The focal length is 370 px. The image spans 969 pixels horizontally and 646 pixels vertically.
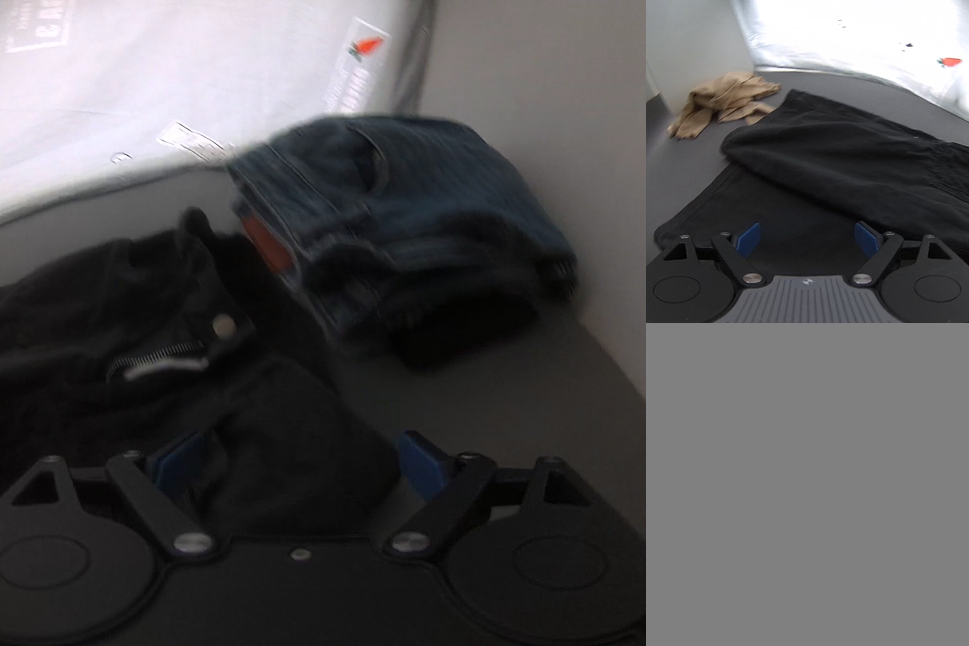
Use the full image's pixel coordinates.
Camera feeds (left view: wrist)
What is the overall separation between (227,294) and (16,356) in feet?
0.69

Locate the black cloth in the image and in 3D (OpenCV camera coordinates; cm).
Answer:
[292, 448], at (-2.0, 8.2, 23.2)

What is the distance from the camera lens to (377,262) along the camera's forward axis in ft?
0.77

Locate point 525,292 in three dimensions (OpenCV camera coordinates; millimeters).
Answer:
(192, -32, 312)

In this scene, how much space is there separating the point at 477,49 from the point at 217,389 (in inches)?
22.88

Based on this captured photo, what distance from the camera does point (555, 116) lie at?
1.140ft

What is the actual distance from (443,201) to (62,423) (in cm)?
33.5

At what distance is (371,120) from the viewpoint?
11.93 inches

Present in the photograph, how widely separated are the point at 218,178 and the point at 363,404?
0.43 metres

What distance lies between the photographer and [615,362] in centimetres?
35.9

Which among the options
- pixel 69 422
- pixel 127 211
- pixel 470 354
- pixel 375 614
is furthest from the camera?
pixel 127 211

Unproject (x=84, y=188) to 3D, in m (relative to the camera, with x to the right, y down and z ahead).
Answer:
(-0.367, -0.216, 0.459)

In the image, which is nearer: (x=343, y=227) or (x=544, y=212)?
(x=343, y=227)

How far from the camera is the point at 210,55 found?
407 mm

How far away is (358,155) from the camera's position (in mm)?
275

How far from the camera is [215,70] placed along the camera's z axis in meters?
0.43

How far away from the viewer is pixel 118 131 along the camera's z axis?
1.402 feet

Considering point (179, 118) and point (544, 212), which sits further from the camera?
point (179, 118)
